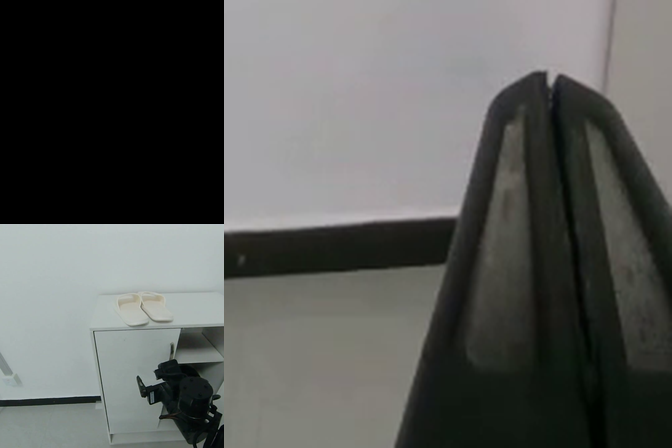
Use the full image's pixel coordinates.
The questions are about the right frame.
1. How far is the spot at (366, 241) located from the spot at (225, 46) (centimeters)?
22.0 cm
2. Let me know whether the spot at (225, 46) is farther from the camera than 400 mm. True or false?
true
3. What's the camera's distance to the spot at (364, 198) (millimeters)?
745 mm
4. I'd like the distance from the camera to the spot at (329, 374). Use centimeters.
73.5 cm
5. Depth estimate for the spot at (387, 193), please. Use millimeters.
743 mm
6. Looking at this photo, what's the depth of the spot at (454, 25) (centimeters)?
63.5 cm
